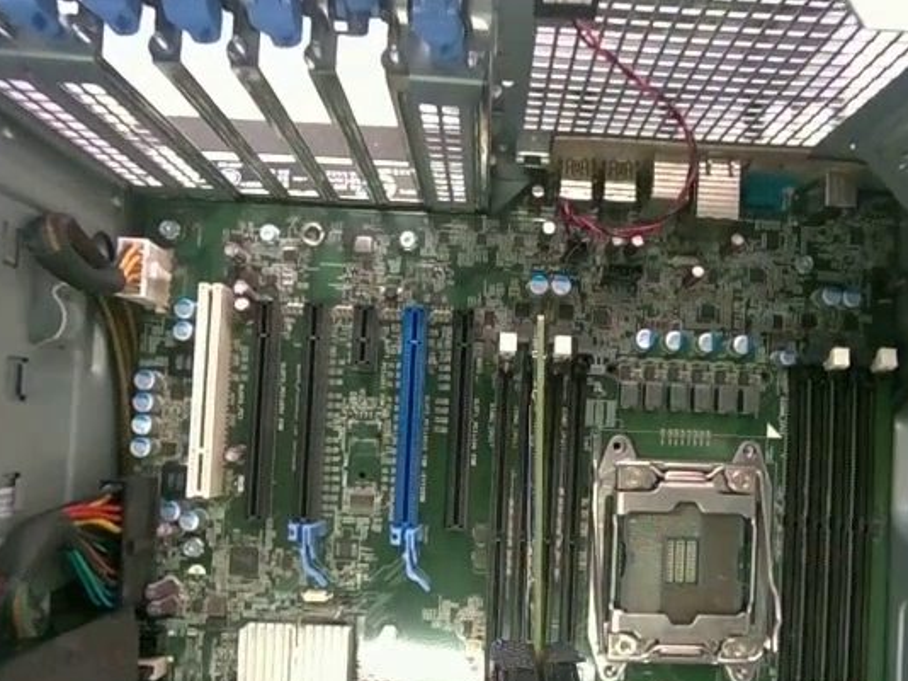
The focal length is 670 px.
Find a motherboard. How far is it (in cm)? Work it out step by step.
Position in the image: (434, 438)
Opposite edges: (164, 494), (887, 487)
Size in the image = sqrt((887 - 164)^2 + (494 - 487)^2) = 723 px
Real size ≈ 30.5 cm
Depth = focal length * real size / size in the image = 670 * 30.5 / 723 = 28.3 cm
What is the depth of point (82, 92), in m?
0.19
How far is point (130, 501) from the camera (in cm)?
25.5
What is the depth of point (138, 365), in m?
0.28
